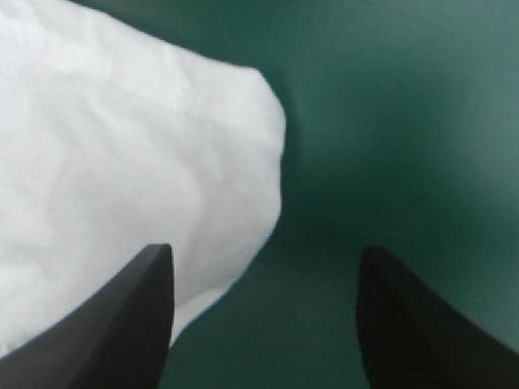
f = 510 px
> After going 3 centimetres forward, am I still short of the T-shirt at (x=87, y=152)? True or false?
True.
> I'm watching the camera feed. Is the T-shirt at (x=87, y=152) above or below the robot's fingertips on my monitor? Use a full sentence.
The T-shirt at (x=87, y=152) appears above the robot's fingertips in the picture.
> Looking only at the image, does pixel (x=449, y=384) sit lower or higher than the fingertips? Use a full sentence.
Pixel (x=449, y=384) is lower in the image.
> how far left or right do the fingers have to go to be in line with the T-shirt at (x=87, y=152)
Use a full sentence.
The left/right gap between the gripper fingers and the T-shirt at (x=87, y=152) measures 0.057 metres to the left.
